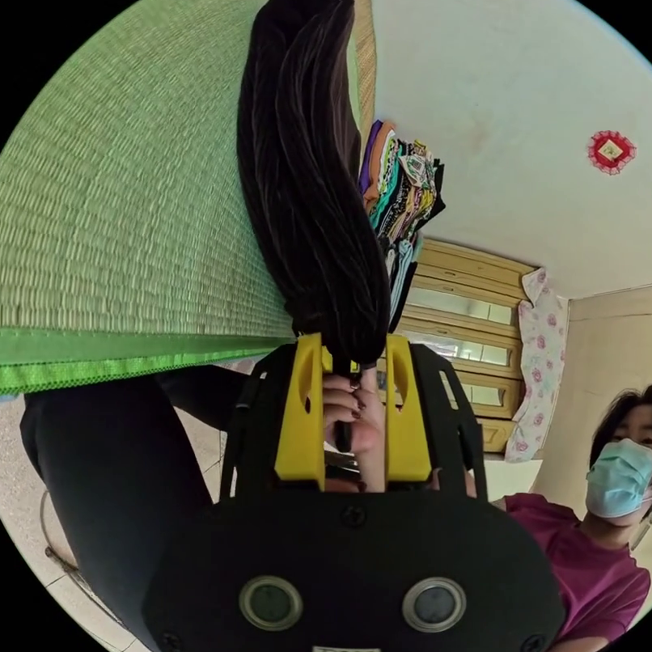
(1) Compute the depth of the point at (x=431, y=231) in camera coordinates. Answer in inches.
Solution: 78.9 inches.
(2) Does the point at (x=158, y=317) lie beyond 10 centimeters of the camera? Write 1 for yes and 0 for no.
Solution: 1
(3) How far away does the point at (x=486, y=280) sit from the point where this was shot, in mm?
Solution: 1917 millimeters.
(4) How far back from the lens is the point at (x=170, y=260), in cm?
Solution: 16.4 centimeters.
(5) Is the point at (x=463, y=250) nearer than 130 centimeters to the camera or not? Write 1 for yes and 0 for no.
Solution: 0
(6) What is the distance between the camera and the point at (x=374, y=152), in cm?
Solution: 89.9 centimeters.
